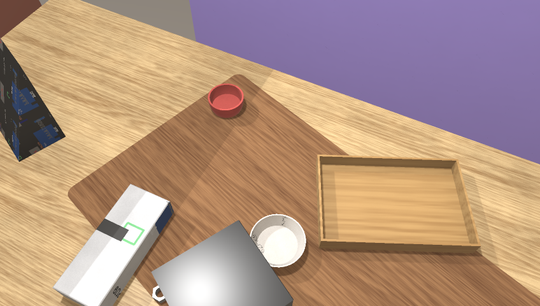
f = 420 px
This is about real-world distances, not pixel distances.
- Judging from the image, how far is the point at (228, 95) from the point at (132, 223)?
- around 18.7 centimetres
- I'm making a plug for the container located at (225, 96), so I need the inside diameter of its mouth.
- around 3.6 centimetres
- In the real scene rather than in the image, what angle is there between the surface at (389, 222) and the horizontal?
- around 0 deg
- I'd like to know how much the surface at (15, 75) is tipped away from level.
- around 64 deg
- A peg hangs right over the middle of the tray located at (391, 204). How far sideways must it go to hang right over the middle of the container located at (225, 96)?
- around 20.8 centimetres
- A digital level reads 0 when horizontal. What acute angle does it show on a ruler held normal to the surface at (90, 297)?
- around 90 deg
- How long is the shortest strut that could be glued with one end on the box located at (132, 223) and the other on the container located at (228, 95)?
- around 12.0 centimetres
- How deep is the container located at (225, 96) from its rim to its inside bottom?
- around 1.4 centimetres
